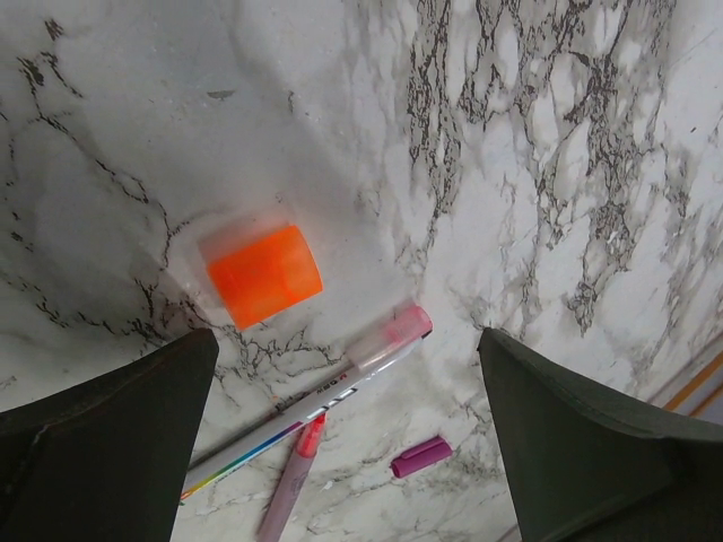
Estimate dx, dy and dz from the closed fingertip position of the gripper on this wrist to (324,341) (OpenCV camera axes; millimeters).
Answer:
(-10, 8, 37)

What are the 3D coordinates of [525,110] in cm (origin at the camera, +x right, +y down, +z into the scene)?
(6.3, -6.6, 17.3)

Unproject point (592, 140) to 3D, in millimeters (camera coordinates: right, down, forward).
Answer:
(107, -64, 206)

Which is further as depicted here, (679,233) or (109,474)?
(679,233)

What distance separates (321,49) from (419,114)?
42 mm

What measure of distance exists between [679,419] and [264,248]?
0.359ft

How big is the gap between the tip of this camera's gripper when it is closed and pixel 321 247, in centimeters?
3.2

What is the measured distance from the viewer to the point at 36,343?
12.5 cm

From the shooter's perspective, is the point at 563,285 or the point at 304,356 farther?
the point at 563,285

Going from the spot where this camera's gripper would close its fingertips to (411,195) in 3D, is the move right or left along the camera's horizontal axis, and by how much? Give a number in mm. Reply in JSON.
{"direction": "right", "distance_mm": 24}

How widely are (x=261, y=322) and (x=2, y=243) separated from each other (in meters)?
0.079

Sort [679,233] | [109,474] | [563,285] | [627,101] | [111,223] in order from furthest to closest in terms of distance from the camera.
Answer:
[679,233] → [563,285] → [627,101] → [111,223] → [109,474]

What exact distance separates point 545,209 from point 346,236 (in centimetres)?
11.0

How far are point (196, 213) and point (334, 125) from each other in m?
0.049

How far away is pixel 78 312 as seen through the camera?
4.96 inches

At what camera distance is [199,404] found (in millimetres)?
133

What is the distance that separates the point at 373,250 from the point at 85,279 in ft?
0.315

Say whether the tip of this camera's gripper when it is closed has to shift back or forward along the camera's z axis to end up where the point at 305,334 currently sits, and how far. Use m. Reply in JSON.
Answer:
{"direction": "forward", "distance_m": 0.029}

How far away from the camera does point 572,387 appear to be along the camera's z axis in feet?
0.295

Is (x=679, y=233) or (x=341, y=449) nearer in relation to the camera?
(x=341, y=449)

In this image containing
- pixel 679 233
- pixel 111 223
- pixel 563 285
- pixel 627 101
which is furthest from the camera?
pixel 679 233

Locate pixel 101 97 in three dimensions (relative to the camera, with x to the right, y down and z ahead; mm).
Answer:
(-61, -42, 102)

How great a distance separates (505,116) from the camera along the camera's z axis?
0.170m

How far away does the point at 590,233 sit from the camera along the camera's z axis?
9.87 inches

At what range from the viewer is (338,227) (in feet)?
0.516

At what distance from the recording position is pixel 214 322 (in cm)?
15.2

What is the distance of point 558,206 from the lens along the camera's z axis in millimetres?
221
